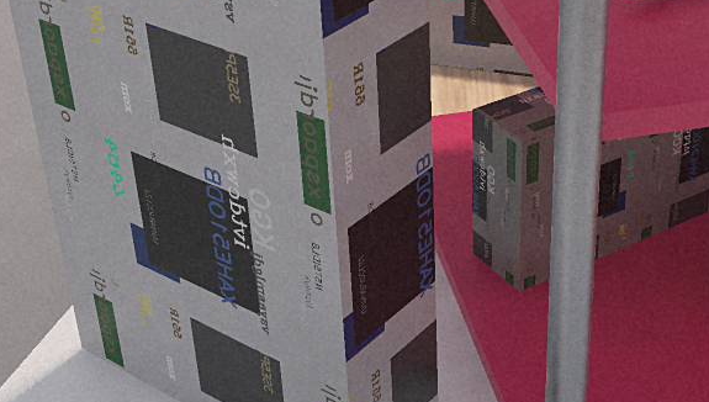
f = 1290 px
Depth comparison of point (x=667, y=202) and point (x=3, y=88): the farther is point (x=3, y=88).
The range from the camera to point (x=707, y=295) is 593mm.
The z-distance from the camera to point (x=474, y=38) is 804mm.
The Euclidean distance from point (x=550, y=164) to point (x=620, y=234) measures 72mm.
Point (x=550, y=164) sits 573mm from the camera.
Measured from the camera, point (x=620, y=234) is 622mm away.
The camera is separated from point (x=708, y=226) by 640mm.
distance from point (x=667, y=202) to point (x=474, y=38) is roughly 218mm
